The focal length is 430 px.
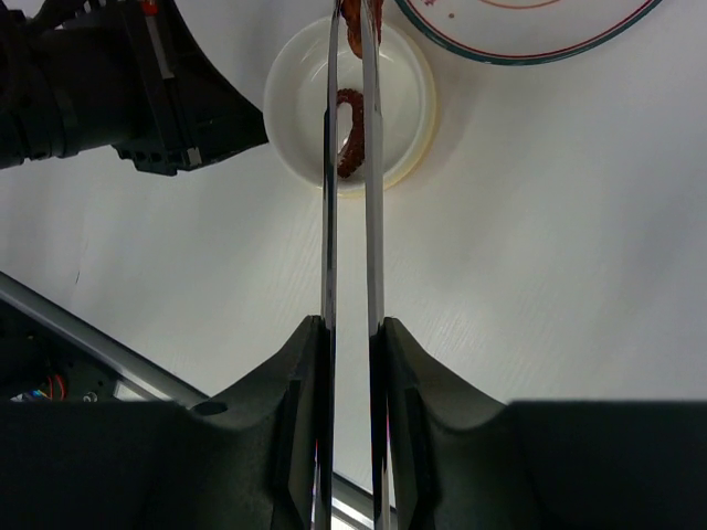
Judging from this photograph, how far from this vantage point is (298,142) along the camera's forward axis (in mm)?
307

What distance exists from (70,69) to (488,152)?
0.25 meters

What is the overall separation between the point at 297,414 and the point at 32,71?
0.20 m

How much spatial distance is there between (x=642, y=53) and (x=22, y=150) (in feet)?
1.15

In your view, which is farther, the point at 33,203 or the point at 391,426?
the point at 33,203

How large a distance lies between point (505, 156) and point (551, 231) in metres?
0.06

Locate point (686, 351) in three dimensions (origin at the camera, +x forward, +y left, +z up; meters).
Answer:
(0.296, -0.228, -0.057)

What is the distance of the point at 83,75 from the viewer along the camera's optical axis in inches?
7.91

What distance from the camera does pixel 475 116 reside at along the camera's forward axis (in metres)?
0.30

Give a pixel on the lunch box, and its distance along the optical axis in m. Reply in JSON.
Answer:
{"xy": [292, 105], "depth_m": 0.302}

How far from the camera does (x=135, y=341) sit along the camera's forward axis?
430mm

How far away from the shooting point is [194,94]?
24.9 centimetres

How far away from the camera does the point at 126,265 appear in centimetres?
41.4

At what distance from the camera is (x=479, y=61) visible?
0.28 metres

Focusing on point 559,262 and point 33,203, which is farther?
point 33,203

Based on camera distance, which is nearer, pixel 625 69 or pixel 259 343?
pixel 625 69

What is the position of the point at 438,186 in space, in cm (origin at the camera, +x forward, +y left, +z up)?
(32.0, -5.9, 6.2)

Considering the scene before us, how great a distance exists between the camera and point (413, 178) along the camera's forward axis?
32.4cm
